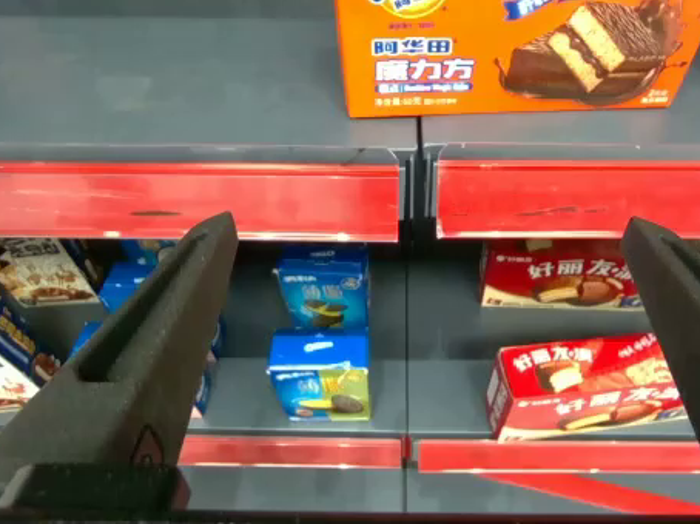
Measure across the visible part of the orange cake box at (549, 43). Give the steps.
Real span: about 17.3 cm
Edges: (341, 43), (699, 43)
Span in pixels = 699 - 341 = 358 px
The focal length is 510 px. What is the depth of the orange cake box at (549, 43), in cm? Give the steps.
Distance from the camera = focal length * real span / span in pixels = 510 * 17.3 / 358 = 24.6 cm
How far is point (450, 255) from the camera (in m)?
0.710
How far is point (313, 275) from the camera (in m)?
0.553
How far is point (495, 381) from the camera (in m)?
0.533
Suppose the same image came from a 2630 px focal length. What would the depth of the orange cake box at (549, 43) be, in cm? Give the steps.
Distance from the camera = focal length * real span / span in pixels = 2630 * 17.3 / 358 = 127.1 cm
